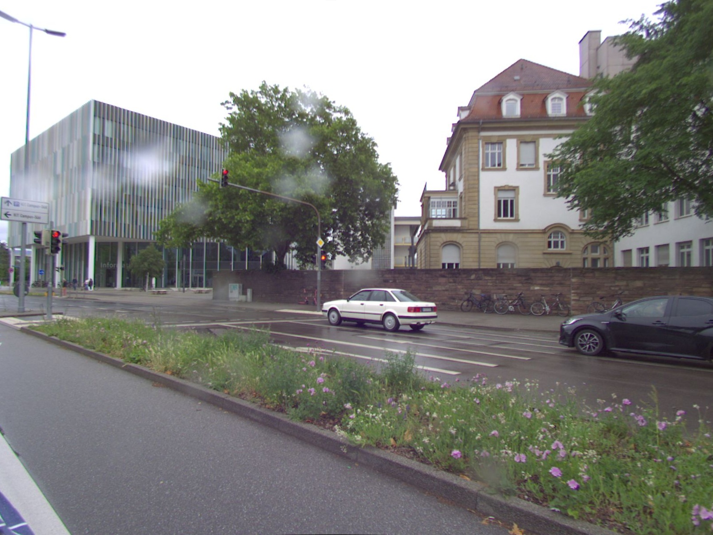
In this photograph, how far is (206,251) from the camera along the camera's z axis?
75.5m

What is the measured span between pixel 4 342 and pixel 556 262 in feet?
123

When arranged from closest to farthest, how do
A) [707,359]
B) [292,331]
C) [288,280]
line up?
[707,359]
[292,331]
[288,280]

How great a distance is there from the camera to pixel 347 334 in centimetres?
1588

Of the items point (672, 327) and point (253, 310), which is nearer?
point (672, 327)

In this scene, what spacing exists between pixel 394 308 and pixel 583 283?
11232 millimetres

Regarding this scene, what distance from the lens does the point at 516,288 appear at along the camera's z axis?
22.5 meters

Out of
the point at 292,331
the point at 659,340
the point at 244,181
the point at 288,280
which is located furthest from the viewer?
the point at 288,280

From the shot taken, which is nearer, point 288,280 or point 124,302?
point 288,280

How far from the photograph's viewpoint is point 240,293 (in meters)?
33.9

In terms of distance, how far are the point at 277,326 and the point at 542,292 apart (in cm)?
1324

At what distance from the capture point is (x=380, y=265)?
64.6 m

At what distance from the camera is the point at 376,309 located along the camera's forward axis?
1499cm

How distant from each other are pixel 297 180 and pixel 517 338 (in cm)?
1628

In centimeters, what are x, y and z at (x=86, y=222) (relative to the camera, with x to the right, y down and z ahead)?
(-4047, -650, 6465)

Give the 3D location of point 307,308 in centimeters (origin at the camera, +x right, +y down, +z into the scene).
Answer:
(-322, 261, 2921)

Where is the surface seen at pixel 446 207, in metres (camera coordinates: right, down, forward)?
(8.75, -5.70, 44.10)

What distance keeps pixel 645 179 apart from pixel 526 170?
22.4 metres

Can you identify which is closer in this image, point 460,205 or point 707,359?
point 707,359

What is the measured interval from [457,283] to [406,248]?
4682 cm

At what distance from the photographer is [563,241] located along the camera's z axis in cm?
3837

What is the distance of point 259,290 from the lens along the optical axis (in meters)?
33.0

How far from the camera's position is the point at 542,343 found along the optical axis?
13.3 m
